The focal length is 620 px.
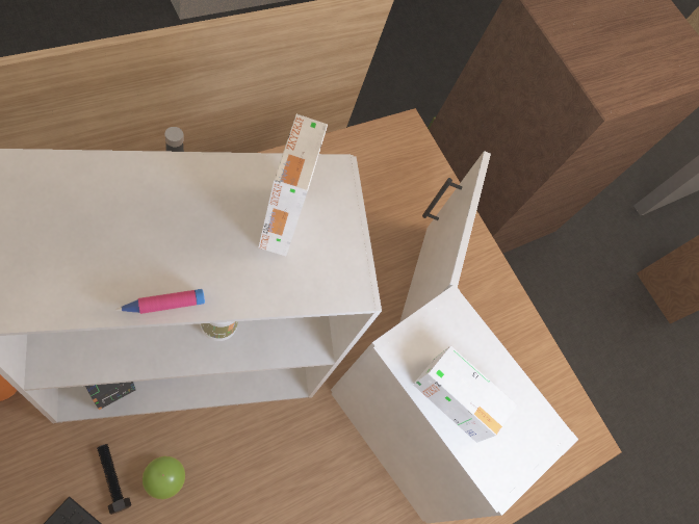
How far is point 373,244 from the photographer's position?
1.421m

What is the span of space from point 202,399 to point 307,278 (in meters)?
0.520

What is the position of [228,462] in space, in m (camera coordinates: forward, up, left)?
(1.161, -0.371, 0.224)

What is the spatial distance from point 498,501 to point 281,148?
91.9 centimetres

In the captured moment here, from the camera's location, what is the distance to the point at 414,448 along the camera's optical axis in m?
1.041

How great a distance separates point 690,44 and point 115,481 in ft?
6.344

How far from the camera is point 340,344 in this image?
0.971 metres

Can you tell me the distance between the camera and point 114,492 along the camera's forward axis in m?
1.078

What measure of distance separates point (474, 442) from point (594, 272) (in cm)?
199.6

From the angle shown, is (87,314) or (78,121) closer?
(87,314)

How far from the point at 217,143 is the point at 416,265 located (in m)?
0.725

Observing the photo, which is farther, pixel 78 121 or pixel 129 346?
pixel 78 121

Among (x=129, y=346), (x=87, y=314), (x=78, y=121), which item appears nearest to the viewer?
(x=87, y=314)

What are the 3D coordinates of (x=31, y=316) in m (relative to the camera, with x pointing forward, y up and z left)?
(0.694, -0.060, 0.347)

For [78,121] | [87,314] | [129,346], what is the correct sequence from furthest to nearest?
[78,121]
[129,346]
[87,314]

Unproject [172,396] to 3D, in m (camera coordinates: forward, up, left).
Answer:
(1.179, -0.252, 0.332)

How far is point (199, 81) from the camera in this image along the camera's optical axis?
59.16 inches

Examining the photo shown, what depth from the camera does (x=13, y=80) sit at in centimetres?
124.9

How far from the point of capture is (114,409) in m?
1.148

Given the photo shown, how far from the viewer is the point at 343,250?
0.815 meters

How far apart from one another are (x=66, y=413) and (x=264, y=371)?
35.9 centimetres

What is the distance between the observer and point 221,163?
2.710 feet
